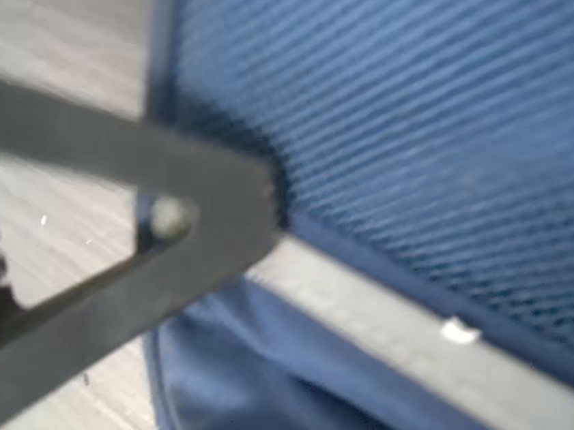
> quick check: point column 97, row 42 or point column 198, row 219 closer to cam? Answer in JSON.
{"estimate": "point column 198, row 219"}
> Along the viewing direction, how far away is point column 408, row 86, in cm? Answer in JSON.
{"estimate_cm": 6.2}
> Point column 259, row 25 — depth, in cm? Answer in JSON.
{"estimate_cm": 7.5}
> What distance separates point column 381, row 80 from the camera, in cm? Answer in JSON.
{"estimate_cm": 6.4}
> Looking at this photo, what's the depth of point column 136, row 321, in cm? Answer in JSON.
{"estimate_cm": 7.3}
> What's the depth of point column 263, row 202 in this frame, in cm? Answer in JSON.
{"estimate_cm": 6.7}
